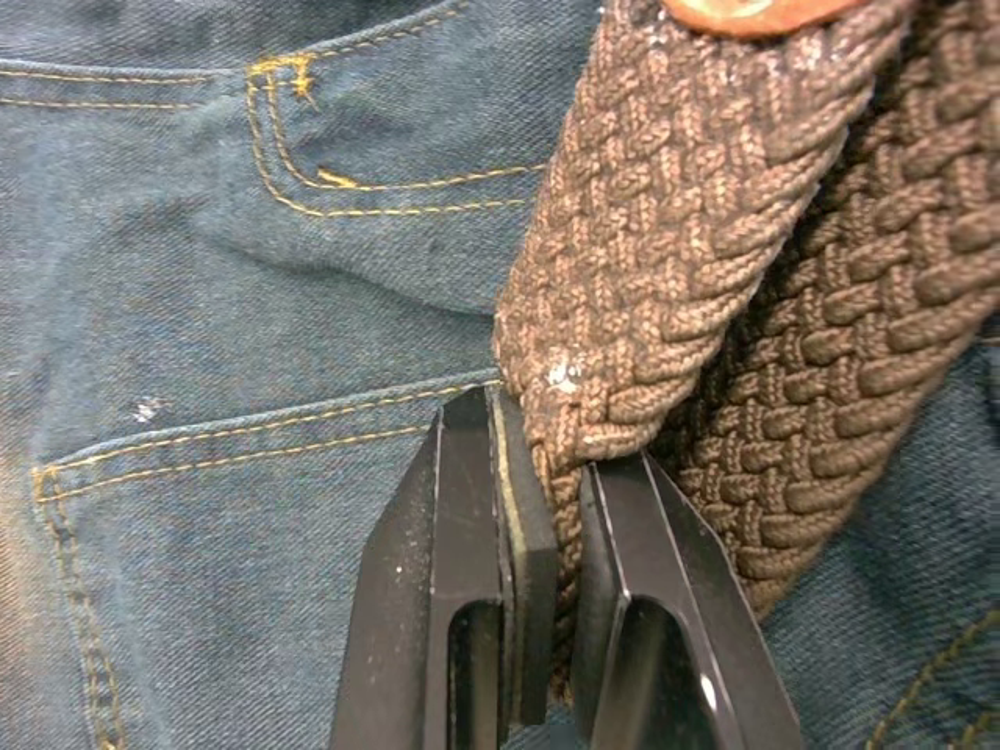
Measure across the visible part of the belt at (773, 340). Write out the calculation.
Physical size ≈ 5.5 cm
Edge pixels: (494, 340), (971, 340)
Apparent size = 971 - 494 = 477 px
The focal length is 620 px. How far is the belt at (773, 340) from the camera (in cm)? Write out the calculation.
Distance from the camera = focal length × physical size / apparent size = 620 × 5.5 / 477 = 7.1 cm
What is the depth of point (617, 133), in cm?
7.2
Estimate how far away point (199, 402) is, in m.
0.131
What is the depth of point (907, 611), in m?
0.084
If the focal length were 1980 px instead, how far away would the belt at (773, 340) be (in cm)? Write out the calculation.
Distance from the camera = focal length × physical size / apparent size = 1980 × 5.5 / 477 = 22.8 cm
